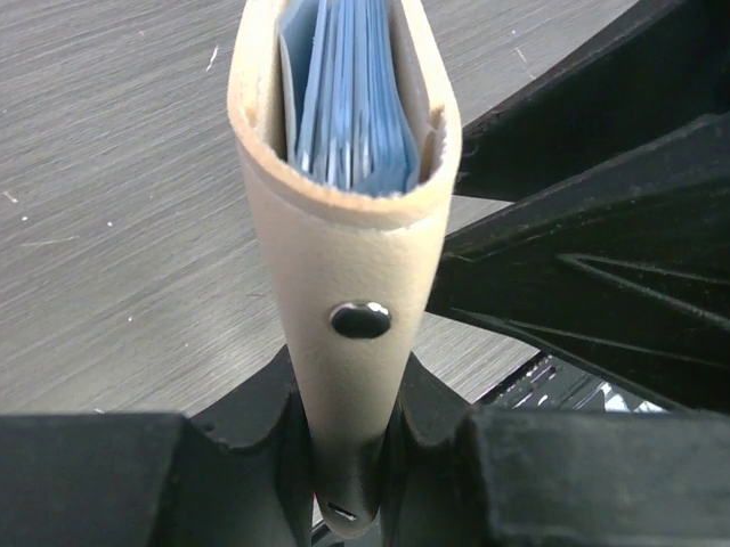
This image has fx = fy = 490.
Operator: Compare the depth of the spot at (162, 25) and the spot at (242, 425). Which is farther? Reply in plain English.
Robot: From the camera's viewpoint, the farther of the spot at (162, 25) and the spot at (242, 425) is the spot at (162, 25).
Operator: Please report the distance between the lens and the spot at (151, 188). Reply in plain English.
Robot: The spot at (151, 188) has a depth from the camera of 37.5 cm.
Operator: Please determine how far apart the spot at (160, 60) and the spot at (212, 299) are. Reply in plain English.
Robot: The direct distance between the spot at (160, 60) and the spot at (212, 299) works out to 19.5 cm.
Operator: What's the depth to the spot at (160, 60)? Reply in plain English.
Robot: The estimated depth of the spot at (160, 60) from the camera is 38.7 cm.
Operator: whats closer to the camera the spot at (334, 459) or the spot at (94, 138)
Reply in plain English.
Robot: Comparing how far the spot at (334, 459) and the spot at (94, 138) are from the camera, the nearer is the spot at (334, 459).
Operator: Depth reading at the spot at (212, 299)? Reply in plain English.
Robot: Along the camera's viewing axis, the spot at (212, 299) is 38.3 cm out.
Operator: Find the real distance, not the image one, between the spot at (94, 138) and the spot at (242, 425). Reply in plain English.
Robot: Measured in 3D, the distance from the spot at (94, 138) to the spot at (242, 425) is 36.6 cm.
Operator: Please compute the straight-line distance between the spot at (151, 188) and the spot at (334, 459). Reply in plain English.
Robot: The straight-line distance between the spot at (151, 188) and the spot at (334, 459) is 33.5 cm.
